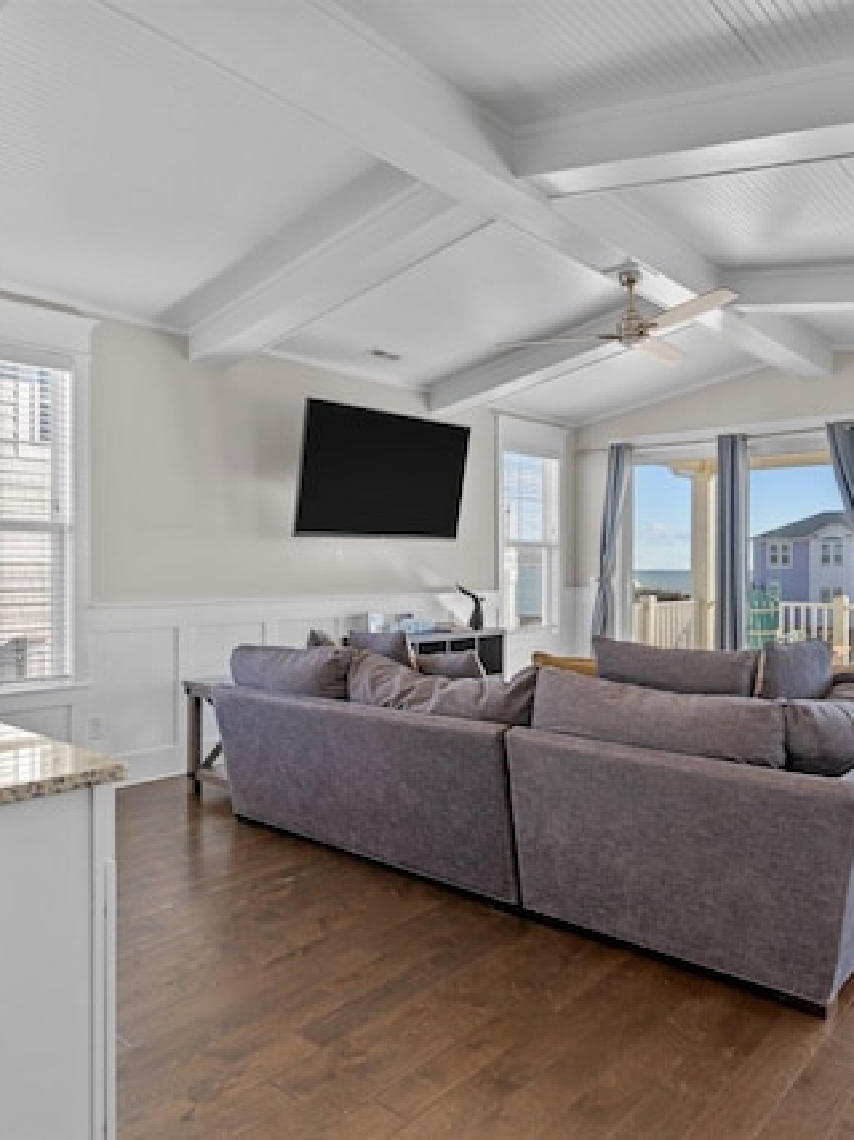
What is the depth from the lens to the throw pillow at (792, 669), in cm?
288.3
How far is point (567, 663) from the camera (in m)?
3.42
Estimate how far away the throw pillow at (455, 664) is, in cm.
364.6
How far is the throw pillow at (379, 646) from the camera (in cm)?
399.6
